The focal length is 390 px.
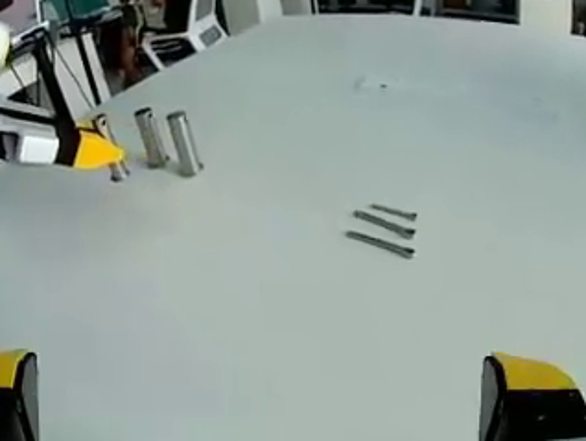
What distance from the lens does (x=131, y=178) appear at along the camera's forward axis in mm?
396

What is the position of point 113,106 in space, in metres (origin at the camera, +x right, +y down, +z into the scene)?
(-0.313, -0.200, 0.615)

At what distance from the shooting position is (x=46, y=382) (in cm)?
20.0

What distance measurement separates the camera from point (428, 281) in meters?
0.245

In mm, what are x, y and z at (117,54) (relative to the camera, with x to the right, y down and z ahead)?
(-1069, -1022, 2079)

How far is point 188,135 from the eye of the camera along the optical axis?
360 millimetres

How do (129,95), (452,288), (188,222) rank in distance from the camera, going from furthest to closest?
(129,95) → (188,222) → (452,288)

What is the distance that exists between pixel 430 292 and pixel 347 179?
142 mm

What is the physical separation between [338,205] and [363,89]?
0.265m

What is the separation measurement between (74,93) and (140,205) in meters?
1.905

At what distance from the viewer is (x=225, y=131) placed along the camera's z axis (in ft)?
1.504

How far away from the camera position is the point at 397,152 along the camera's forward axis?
37.5cm

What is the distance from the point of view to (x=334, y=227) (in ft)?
0.974

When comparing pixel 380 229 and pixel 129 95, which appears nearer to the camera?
pixel 380 229

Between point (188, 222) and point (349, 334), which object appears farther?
point (188, 222)

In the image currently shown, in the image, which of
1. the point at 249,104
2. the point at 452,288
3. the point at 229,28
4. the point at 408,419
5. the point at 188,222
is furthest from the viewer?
the point at 229,28

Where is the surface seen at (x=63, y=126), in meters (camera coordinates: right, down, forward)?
(-0.176, -0.071, 0.259)

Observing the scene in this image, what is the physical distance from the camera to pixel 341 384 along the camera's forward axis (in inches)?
7.71

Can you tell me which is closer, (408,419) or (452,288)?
(408,419)

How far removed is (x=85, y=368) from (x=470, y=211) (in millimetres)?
301

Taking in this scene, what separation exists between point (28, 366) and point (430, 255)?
0.248 meters

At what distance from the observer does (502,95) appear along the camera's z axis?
0.462 meters

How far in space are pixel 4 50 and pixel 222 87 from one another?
415 millimetres
